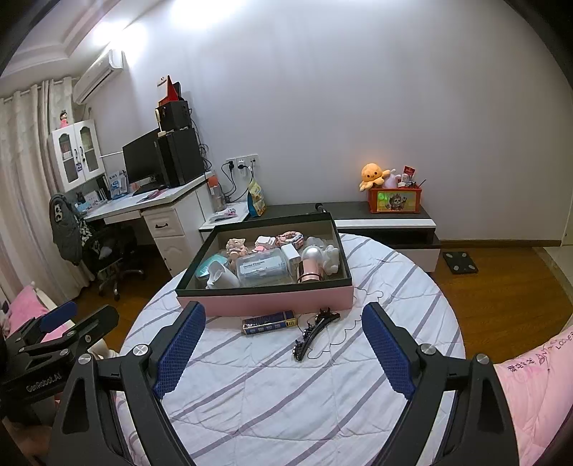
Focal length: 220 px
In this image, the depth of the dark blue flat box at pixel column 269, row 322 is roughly 30.7 centimetres.
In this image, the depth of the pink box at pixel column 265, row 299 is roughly 31.6 centimetres.
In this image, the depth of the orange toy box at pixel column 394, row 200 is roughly 117.6 centimetres.
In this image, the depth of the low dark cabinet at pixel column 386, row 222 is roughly 113.6 centimetres.
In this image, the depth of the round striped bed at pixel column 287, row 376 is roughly 24.0 centimetres.
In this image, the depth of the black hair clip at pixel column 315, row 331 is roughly 28.6 centimetres.
